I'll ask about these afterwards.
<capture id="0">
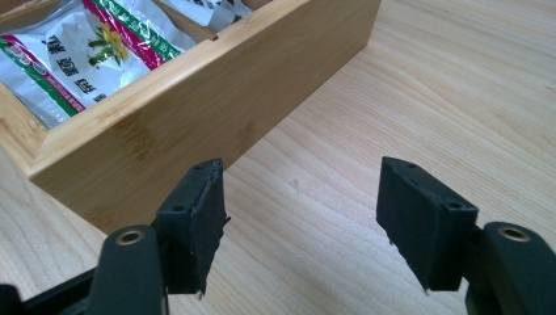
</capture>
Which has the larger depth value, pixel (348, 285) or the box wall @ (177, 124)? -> Pixel (348, 285)
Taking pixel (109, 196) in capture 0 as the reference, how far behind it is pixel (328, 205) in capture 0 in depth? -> Approximately 5.1 cm
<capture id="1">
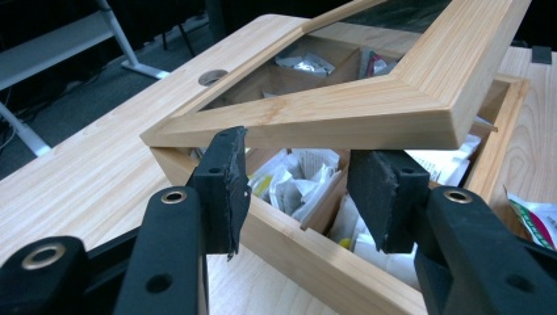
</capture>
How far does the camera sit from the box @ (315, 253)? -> Approximately 15.6 cm
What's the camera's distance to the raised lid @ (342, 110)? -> Approximately 9.2 cm
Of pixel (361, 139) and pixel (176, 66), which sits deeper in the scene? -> Pixel (176, 66)
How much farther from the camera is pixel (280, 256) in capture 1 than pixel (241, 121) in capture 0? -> 4.7 cm
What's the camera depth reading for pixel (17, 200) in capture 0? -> Approximately 15.5 cm
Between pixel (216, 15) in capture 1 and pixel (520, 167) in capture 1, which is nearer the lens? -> Pixel (520, 167) in capture 1
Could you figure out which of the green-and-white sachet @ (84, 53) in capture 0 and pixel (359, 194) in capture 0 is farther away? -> Pixel (359, 194) in capture 0
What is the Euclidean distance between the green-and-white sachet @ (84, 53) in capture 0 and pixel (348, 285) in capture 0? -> Approximately 16.0 cm
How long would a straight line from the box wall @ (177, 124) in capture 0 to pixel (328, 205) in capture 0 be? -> Approximately 9.1 cm
